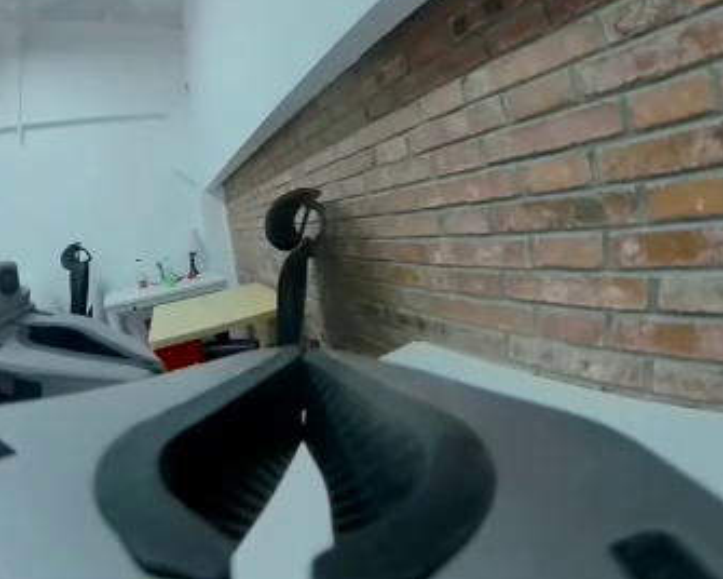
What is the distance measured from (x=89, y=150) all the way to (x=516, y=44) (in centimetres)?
254.3

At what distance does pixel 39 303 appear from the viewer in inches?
63.12

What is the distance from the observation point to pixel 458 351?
2.256 ft

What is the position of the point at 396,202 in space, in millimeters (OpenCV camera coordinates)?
(81, -194, 721)

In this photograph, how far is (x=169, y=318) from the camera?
126.5 centimetres

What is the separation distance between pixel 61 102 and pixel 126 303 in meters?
1.56

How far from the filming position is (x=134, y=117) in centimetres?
180.9

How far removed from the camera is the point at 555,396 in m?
0.48

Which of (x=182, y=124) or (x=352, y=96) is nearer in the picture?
(x=352, y=96)

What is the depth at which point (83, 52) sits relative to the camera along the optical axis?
4.823ft

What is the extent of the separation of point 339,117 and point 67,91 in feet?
7.55

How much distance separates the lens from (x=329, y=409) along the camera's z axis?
0.10 meters

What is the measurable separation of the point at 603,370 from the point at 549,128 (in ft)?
1.18

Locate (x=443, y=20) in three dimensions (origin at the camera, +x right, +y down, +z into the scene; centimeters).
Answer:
(16.5, -46.7, 45.2)

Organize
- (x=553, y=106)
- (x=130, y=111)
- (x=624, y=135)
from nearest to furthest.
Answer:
(x=624, y=135)
(x=553, y=106)
(x=130, y=111)

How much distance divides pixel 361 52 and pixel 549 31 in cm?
39.6

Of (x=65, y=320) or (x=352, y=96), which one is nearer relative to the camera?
(x=65, y=320)

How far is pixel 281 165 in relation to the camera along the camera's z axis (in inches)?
46.94

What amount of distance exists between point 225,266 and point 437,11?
2.19 metres

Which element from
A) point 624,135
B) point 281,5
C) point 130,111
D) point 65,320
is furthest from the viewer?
point 130,111

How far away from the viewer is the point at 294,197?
2.478 ft

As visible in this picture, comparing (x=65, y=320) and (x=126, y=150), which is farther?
(x=126, y=150)

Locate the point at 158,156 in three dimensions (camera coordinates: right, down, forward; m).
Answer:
(-1.484, -0.904, 1.964)
